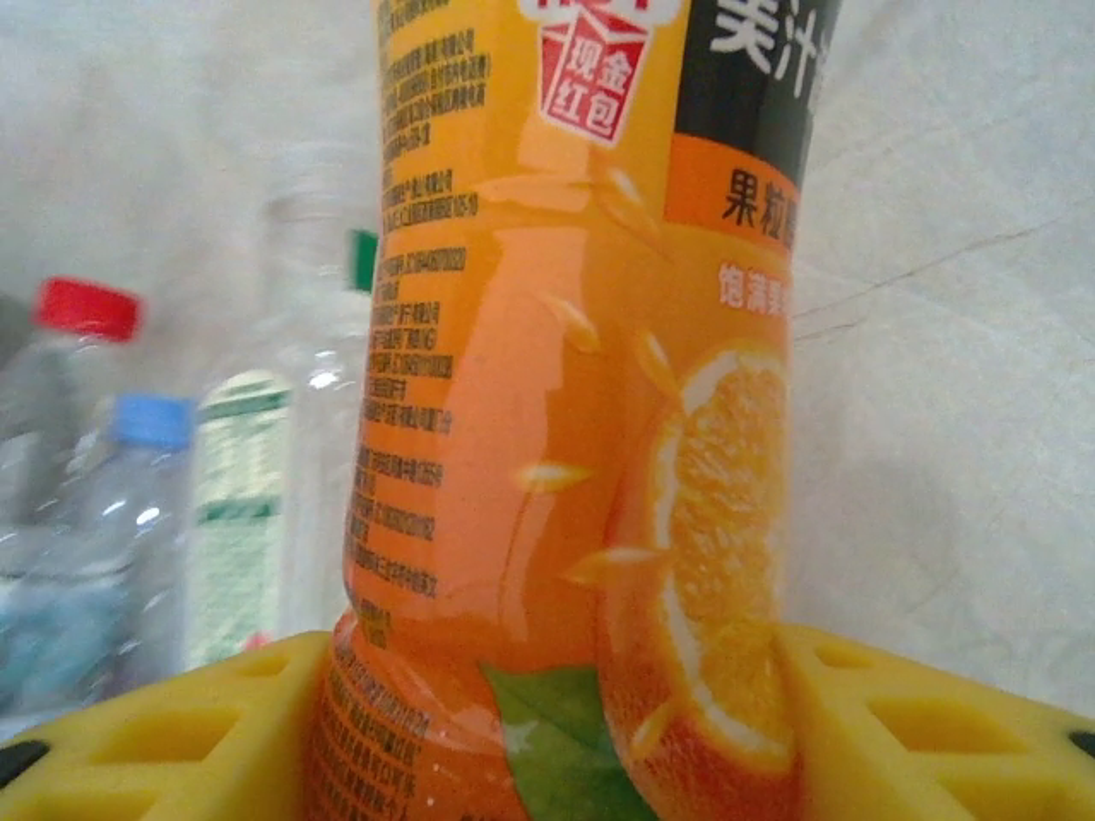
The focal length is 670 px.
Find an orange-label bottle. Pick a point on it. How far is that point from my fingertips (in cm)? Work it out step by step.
Where the fingertips would meet: at (550, 666), depth: about 9.3 cm
Orange-label bottle: at (582, 430), depth: about 6.3 cm
Forward = object depth - fingertip depth = 6.3 - 9.3 = -3.0 cm
Right of the fingertips: about 0.3 cm
Down from the fingertips: about -3.3 cm
Distance = sqrt(forward^2 + right^2 + down^2) = sqrt((-3.0)^2 + 0.3^2 + (-3.3)^2) = 4.5 cm
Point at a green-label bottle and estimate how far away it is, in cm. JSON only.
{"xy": [242, 496], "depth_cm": 16.3}
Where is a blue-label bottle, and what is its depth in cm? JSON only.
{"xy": [151, 419], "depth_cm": 20.6}
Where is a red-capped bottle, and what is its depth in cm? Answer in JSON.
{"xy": [86, 308], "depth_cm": 23.5}
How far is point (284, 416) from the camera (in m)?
0.162
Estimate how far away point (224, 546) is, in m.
0.162
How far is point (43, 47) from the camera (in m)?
0.352
